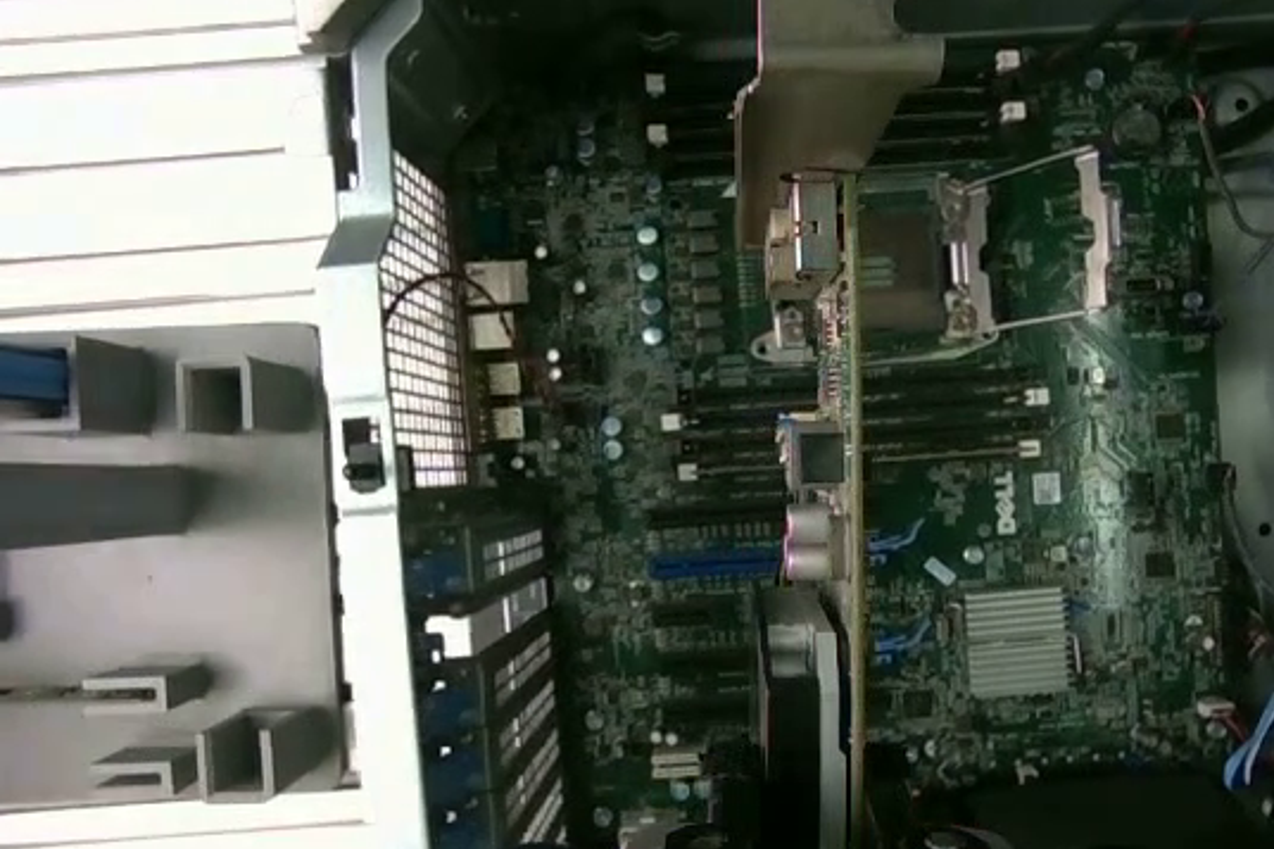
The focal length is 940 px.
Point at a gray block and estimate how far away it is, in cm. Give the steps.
Pixel: (241, 395)
Endpoints: (177, 395), (312, 395)
Span in pixels = 312 − 177 = 135 px
True span ≈ 5.2 cm
Distance = focal length × true span ÷ span in pixels = 940 × 5.2 ÷ 135 = 36.2 cm
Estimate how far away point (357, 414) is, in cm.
24.4
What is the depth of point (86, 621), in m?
0.409
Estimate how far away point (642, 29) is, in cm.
36.1
